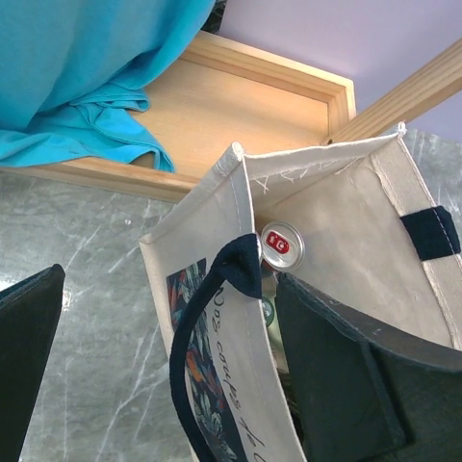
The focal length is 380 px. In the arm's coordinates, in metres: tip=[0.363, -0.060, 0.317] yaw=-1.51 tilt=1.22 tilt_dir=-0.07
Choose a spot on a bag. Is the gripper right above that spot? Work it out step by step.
Bag: pixel (382, 247)
Spot straight below the gripper: (89, 327)
Offset right in the image ≈ 0.215 m
Offset up in the image ≈ 0.060 m
Image right, in the arm's axes = (cos(yaw), sin(yaw)) = (cos(-1.51), sin(-1.51)) = (0.061, -0.998)
Image up, in the arm's axes = (-sin(yaw), cos(yaw)) = (0.998, 0.061)
Move = offset right · image right + offset up · image up = 0.215 · (0.061, -0.998) + 0.060 · (0.998, 0.061) = (0.073, -0.211) m
New position = tip + move = (0.363, -0.060) + (0.073, -0.211) = (0.436, -0.271) m
Distance to move = √(0.073² + (-0.211)²) = 0.223 m
Lined up (within 0.02 m)? 0.223 ≥ 0.02, so no
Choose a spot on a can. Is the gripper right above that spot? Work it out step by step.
Can: pixel (282, 241)
Spot straight below the gripper: (89, 327)
Offset right in the image ≈ 0.166 m
Offset up in the image ≈ 0.081 m
Image right, in the arm's axes = (cos(yaw), sin(yaw)) = (cos(-1.51), sin(-1.51)) = (0.061, -0.998)
Image up, in the arm's axes = (-sin(yaw), cos(yaw)) = (0.998, 0.061)
Move = offset right · image right + offset up · image up = 0.166 · (0.061, -0.998) + 0.081 · (0.998, 0.061) = (0.091, -0.161) m
New position = tip + move = (0.363, -0.060) + (0.091, -0.161) = (0.454, -0.221) m
Distance to move = √(0.091² + (-0.161)²) = 0.185 m
Lined up (within 0.02 m)? 0.185 ≥ 0.02, so no
